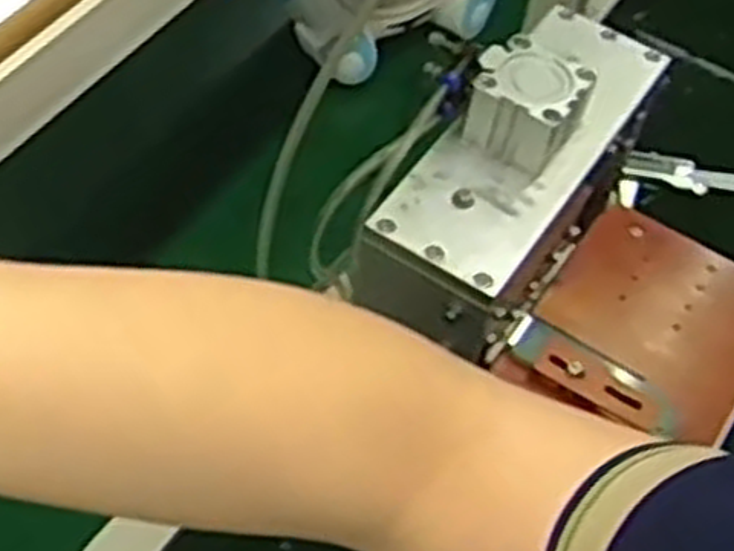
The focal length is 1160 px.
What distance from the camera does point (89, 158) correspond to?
44.08 inches

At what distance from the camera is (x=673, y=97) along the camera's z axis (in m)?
1.051

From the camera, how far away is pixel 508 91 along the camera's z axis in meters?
0.637

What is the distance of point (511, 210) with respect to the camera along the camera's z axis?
2.108ft

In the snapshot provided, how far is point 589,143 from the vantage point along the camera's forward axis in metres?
0.668

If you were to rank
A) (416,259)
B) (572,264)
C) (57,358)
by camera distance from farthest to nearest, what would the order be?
(572,264) > (416,259) > (57,358)

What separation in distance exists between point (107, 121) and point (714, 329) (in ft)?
2.009

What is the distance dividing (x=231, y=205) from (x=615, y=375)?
0.536m

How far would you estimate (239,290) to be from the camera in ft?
1.126

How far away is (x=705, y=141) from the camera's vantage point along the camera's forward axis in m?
1.052

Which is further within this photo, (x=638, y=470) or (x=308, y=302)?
(x=308, y=302)

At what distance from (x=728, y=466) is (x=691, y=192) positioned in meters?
0.709

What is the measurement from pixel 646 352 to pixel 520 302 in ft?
0.301

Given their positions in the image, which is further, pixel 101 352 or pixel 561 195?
pixel 561 195

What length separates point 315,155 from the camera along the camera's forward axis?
3.427ft

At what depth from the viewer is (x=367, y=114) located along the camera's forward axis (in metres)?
1.028

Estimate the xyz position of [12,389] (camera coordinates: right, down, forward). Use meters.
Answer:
(-0.092, 0.030, 0.297)

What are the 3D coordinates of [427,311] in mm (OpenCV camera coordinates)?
(32, 20, 632)

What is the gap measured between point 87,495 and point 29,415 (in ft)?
0.114

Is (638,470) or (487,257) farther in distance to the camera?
(487,257)

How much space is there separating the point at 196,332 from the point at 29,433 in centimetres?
5.4

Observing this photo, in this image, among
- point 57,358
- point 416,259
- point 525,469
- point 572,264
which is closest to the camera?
point 57,358

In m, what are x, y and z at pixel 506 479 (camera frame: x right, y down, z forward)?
(0.041, 0.060, 0.346)
